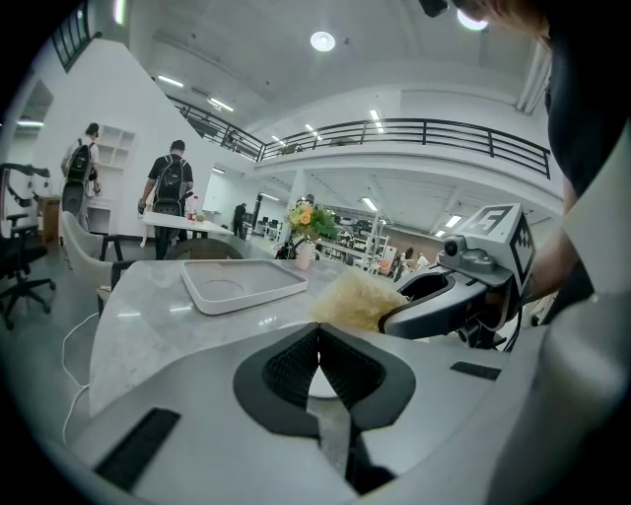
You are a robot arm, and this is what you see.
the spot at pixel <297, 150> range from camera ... 403cm
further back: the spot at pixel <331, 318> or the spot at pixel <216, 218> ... The spot at pixel <216, 218>
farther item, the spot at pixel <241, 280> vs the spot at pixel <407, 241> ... The spot at pixel <407, 241>
